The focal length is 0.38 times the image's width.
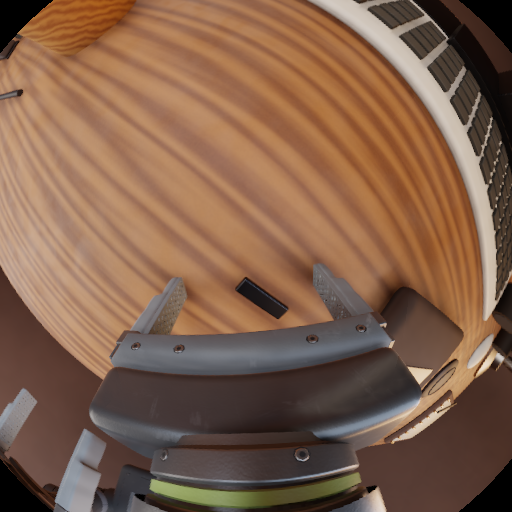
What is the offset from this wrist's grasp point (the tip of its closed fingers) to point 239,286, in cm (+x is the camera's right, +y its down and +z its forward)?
(-0.7, 0.3, -0.5)

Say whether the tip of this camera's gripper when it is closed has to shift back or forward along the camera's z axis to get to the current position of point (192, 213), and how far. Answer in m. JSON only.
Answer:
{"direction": "back", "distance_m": 0.019}

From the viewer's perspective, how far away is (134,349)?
2.50 inches

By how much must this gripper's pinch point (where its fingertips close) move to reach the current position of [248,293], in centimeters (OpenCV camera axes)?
(0.0, 0.9, -0.3)

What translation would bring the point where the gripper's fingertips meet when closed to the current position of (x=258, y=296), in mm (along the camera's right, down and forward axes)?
(9, 12, -2)

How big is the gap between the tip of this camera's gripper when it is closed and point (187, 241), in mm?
60

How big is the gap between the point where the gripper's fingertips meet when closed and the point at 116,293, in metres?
0.14

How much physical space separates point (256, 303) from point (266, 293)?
0.041 ft

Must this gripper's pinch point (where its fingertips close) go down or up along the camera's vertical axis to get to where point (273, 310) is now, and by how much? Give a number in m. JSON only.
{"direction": "down", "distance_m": 0.026}

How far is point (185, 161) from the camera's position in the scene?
130 millimetres

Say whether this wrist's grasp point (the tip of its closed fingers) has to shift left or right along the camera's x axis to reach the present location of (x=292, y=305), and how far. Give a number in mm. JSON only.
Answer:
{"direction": "right", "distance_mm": 40}

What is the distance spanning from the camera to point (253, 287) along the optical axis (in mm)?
158

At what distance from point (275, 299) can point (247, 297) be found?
0.079 ft

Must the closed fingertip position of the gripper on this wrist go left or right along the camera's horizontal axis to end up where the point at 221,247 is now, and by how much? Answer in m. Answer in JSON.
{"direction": "left", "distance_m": 0.021}

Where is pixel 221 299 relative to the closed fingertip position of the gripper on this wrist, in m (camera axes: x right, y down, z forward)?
(-0.024, 0.017, 0.005)

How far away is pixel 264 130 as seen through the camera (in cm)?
12.6

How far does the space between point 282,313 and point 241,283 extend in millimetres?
46

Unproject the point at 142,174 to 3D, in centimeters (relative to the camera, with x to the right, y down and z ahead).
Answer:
(-9.1, -6.6, 13.1)

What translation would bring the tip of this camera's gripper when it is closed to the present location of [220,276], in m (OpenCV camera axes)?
(-0.023, -0.004, -0.002)

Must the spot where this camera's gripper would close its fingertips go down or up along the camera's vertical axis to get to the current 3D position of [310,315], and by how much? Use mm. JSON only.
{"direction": "down", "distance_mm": 35}
